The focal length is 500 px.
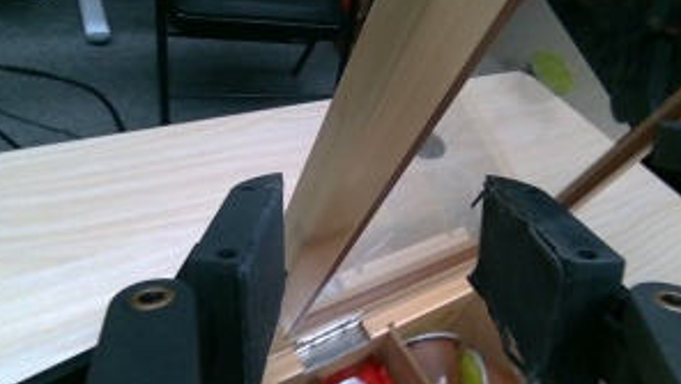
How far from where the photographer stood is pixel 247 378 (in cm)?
7.7

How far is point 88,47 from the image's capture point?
1483 mm

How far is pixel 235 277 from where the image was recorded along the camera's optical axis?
0.072 meters

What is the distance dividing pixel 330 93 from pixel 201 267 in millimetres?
1577

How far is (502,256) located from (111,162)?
1.210ft

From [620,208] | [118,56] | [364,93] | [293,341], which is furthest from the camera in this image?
[118,56]

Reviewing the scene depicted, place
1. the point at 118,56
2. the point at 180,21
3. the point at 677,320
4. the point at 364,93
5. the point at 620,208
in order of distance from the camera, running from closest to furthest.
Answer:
the point at 677,320
the point at 364,93
the point at 620,208
the point at 180,21
the point at 118,56

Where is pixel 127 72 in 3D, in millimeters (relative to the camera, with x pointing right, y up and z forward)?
(-618, 348, 1449)

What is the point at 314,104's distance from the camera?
50.8 cm

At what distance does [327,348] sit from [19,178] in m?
0.270

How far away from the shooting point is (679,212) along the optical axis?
1.715ft

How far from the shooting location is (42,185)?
36.3 centimetres

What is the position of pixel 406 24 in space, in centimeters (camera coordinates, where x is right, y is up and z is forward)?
(1.3, 3.3, 9.8)

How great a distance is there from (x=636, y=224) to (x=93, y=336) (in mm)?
484

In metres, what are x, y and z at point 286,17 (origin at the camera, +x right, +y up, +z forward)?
(-0.116, 0.376, 1.072)

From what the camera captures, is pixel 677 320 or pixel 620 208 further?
pixel 620 208

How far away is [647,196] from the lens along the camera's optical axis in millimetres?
529

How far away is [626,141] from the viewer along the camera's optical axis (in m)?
0.254

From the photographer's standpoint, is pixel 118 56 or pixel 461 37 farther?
pixel 118 56

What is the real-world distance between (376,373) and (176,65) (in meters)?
1.449

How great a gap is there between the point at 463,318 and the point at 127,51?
1.490 metres

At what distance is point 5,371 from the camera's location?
0.272 m

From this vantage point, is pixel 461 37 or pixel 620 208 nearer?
pixel 461 37
